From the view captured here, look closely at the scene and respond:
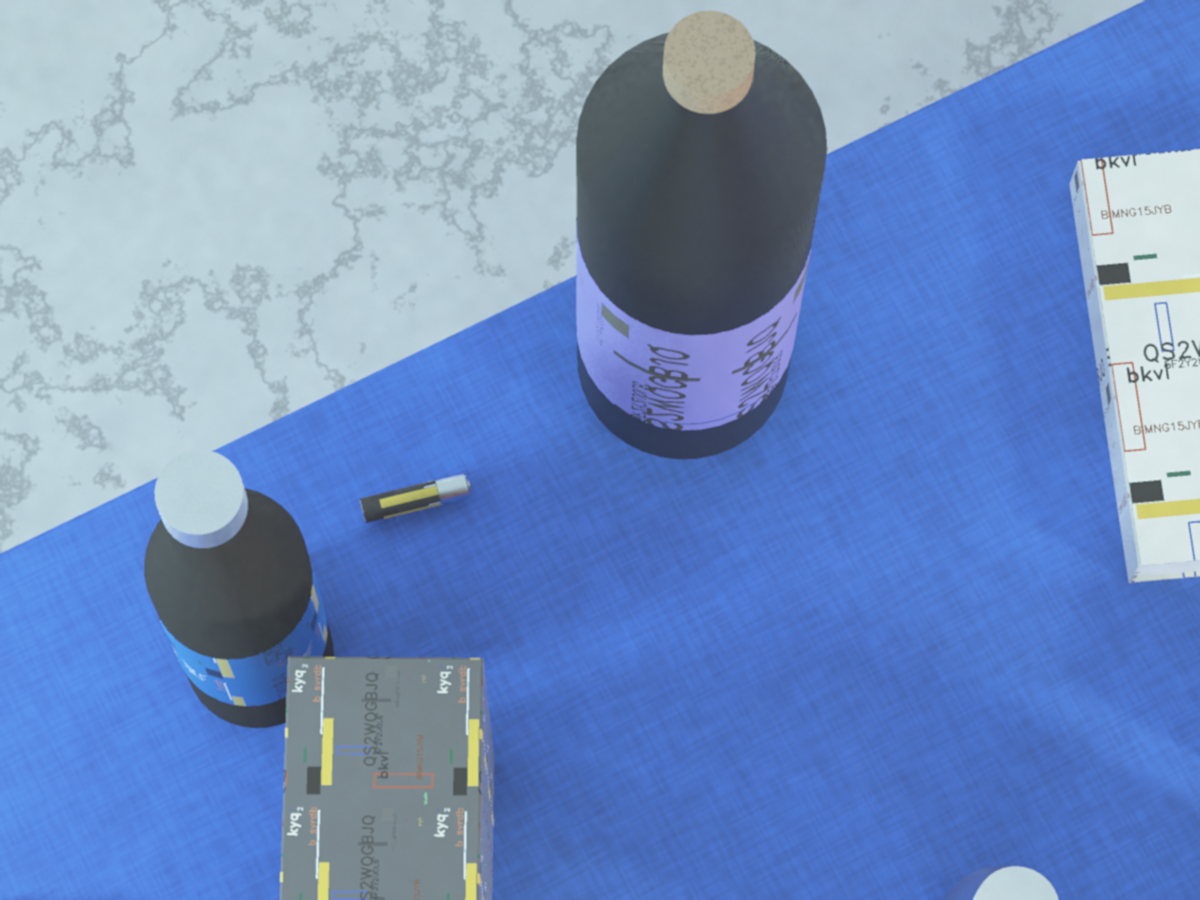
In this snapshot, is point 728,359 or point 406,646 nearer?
point 728,359

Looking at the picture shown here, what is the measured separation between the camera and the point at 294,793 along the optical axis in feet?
3.952

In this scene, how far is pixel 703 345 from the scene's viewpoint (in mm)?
1277

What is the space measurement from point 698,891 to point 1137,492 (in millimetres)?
238

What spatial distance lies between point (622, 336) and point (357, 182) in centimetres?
104.2

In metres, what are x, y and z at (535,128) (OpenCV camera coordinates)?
(-0.044, -0.217, 2.326)

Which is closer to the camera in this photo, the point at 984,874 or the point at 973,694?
the point at 984,874

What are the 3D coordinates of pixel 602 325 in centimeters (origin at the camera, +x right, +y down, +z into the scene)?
(0.1, -4.7, 130.4)

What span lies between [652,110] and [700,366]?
6.50 inches

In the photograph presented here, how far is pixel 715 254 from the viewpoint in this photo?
46.85 inches

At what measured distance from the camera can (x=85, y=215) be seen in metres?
2.305

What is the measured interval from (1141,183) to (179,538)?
0.464 m

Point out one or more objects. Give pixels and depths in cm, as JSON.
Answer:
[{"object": "bottle", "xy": [693, 235], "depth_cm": 118.4}]

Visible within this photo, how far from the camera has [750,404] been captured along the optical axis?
1.370 metres

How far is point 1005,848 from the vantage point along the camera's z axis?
1.367m

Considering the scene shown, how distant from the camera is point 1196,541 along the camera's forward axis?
4.518 ft

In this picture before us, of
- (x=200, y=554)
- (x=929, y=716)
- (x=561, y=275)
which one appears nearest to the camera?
(x=200, y=554)

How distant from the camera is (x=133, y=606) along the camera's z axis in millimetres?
1394
